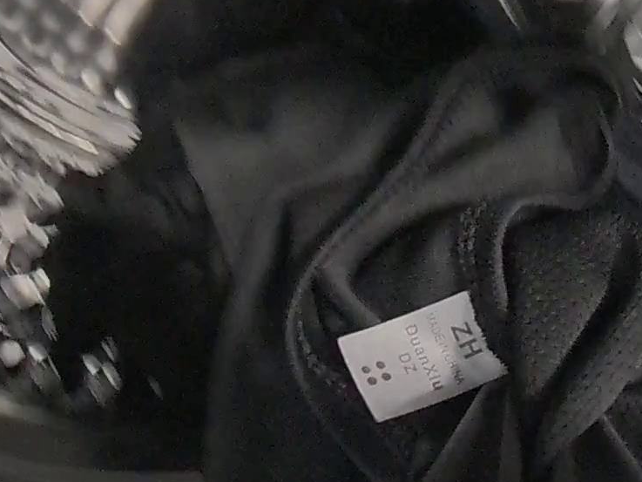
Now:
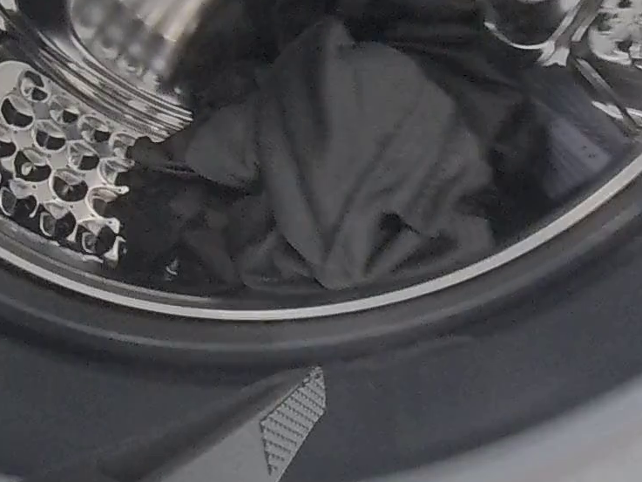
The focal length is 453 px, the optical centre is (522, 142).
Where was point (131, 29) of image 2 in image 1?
[66, 20]
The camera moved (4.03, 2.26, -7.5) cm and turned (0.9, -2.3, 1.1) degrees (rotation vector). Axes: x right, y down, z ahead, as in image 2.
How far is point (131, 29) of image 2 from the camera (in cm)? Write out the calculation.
Match in image 1: (66, 20)
Lens distortion: too large to triangulate
Depth by eye: about 25.7 cm
